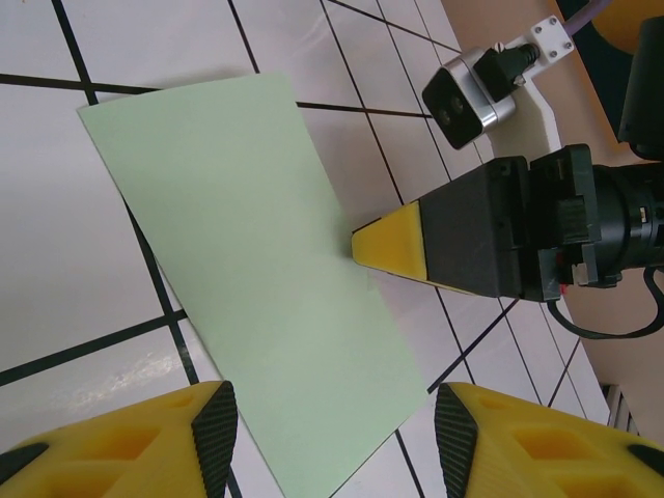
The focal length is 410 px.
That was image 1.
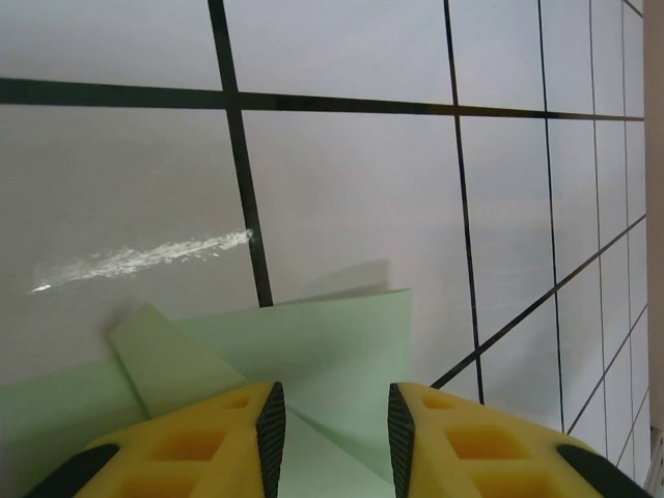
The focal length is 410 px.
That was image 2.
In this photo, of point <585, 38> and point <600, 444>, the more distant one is point <600, 444>.
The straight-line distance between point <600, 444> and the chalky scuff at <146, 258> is 0.377m.
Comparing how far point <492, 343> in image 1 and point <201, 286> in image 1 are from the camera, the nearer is point <201, 286> in image 1.
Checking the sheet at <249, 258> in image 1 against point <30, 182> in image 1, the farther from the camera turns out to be the sheet at <249, 258> in image 1.
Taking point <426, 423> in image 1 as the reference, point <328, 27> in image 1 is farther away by 0.063m.
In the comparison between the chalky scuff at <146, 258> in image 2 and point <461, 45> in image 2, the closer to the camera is the chalky scuff at <146, 258> in image 2.
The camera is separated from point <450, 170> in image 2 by 0.156m.
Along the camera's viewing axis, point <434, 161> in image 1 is 0.374m out.
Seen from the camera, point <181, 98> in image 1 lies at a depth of 0.196m.
